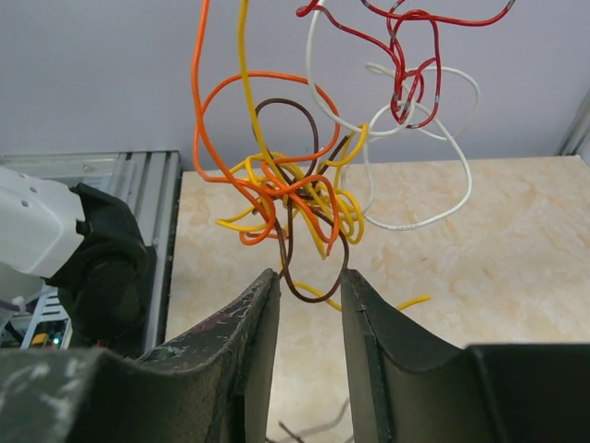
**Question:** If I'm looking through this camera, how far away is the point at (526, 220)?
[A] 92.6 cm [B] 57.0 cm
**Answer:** [B] 57.0 cm

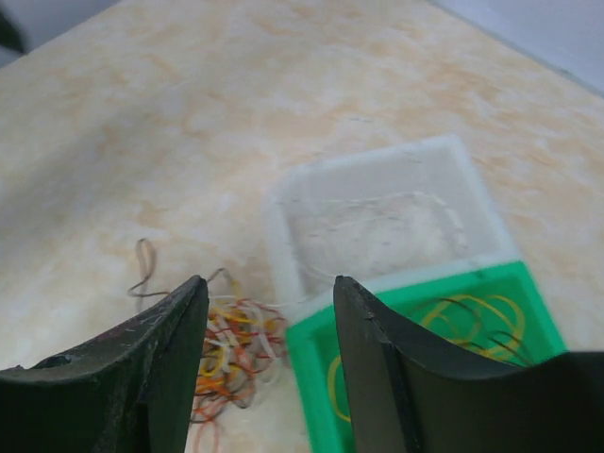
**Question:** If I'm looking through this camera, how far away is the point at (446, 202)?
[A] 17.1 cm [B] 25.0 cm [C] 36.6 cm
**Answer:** [C] 36.6 cm

